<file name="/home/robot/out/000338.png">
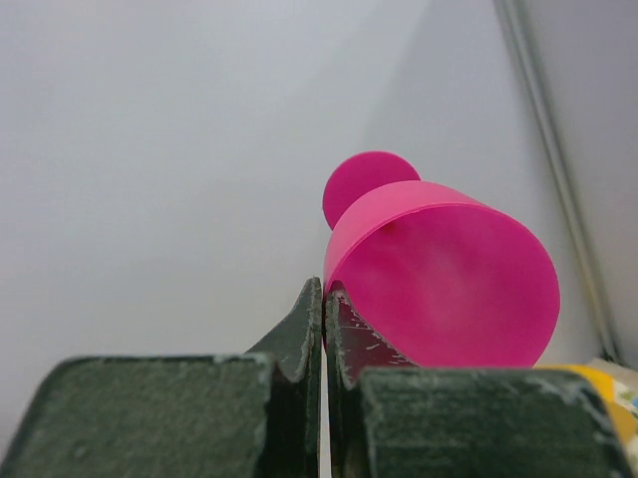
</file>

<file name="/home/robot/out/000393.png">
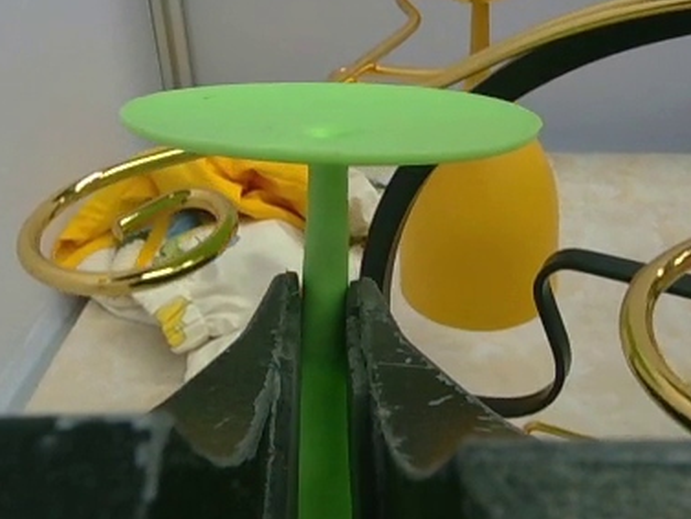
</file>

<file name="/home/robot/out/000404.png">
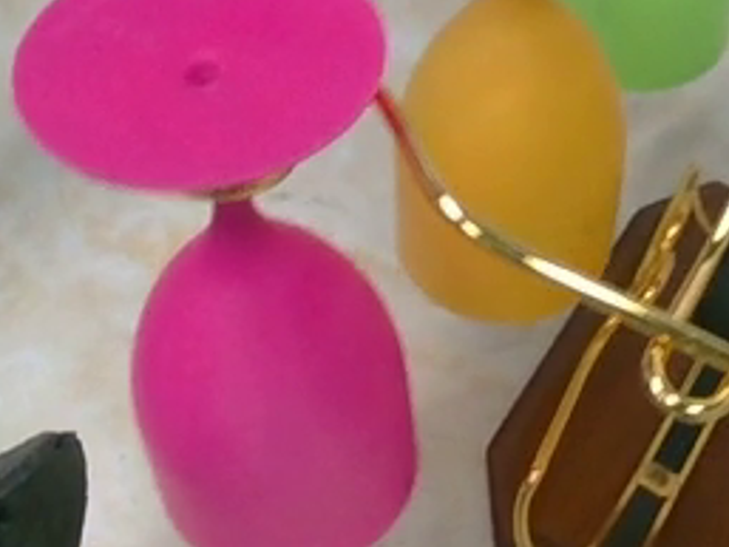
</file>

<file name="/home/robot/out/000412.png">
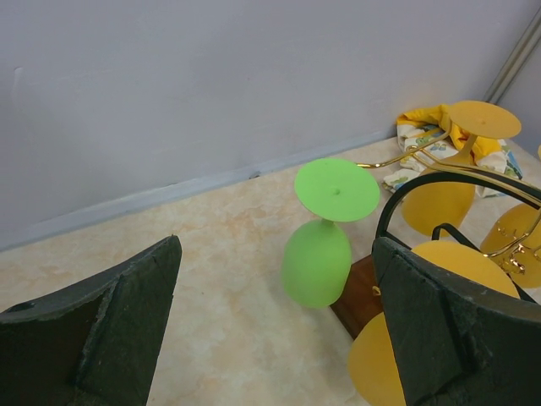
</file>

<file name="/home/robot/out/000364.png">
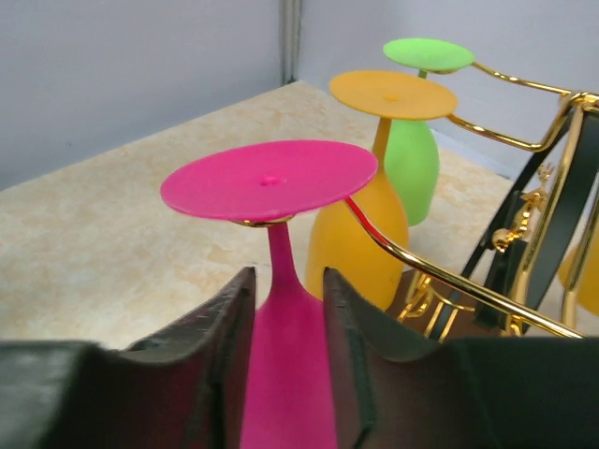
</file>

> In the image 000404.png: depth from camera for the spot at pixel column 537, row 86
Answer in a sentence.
It's roughly 0.334 m from the lens.
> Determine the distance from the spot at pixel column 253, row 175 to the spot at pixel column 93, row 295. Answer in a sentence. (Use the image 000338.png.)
It comes to 0.299 m.
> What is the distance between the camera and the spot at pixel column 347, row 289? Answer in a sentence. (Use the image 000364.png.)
It's 0.118 m away.
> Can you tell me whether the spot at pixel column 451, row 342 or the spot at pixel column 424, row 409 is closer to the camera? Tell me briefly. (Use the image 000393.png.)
The spot at pixel column 424, row 409, I think.
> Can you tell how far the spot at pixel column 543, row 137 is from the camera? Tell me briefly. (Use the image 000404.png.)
Estimated at 0.340 m.
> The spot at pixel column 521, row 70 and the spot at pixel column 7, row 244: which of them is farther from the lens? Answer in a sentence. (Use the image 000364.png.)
I think the spot at pixel column 521, row 70.
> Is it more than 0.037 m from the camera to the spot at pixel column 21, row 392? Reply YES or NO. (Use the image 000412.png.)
YES
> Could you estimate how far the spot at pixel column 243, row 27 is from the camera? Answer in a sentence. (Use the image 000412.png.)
Its depth is about 0.457 m.
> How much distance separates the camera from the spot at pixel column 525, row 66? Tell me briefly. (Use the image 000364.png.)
Somewhere near 0.554 m.
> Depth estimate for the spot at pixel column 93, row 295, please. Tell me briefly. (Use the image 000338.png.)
Approximately 0.568 m.
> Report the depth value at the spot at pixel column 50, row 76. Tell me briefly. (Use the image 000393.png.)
About 0.521 m from the camera.
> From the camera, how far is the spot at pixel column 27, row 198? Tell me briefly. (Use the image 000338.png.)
Somewhere near 0.543 m.
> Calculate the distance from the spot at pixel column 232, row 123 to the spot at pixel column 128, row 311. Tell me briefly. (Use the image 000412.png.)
Estimated: 0.500 m.
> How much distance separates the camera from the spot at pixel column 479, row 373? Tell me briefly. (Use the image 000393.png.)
Depth: 0.465 m.
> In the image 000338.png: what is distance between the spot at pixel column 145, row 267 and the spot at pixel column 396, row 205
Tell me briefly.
0.544 m or so.
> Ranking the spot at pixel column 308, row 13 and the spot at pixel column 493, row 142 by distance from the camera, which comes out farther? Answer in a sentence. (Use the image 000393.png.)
The spot at pixel column 308, row 13 lies farther out.
